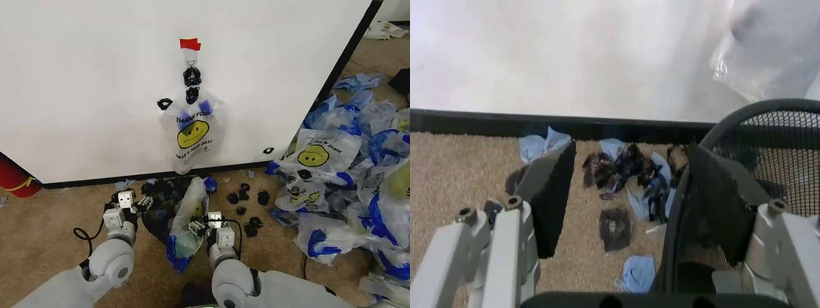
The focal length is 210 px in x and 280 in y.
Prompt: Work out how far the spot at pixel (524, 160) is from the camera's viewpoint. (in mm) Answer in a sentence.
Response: The camera sees the spot at pixel (524, 160) at a depth of 433 mm.

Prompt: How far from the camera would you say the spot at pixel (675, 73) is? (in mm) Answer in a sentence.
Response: The camera sees the spot at pixel (675, 73) at a depth of 356 mm.

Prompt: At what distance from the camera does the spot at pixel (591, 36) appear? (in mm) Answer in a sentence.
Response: From the look of it, the spot at pixel (591, 36) is 309 mm from the camera.

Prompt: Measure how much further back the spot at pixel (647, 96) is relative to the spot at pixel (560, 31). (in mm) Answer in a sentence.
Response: Measured from the camera, the spot at pixel (647, 96) sits behind the spot at pixel (560, 31) by 85 mm.

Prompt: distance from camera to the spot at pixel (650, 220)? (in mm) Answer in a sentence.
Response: Along the camera's viewing axis, the spot at pixel (650, 220) is 386 mm out.

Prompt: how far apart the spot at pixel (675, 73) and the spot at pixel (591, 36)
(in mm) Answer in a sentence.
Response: The spot at pixel (675, 73) and the spot at pixel (591, 36) are 151 mm apart.

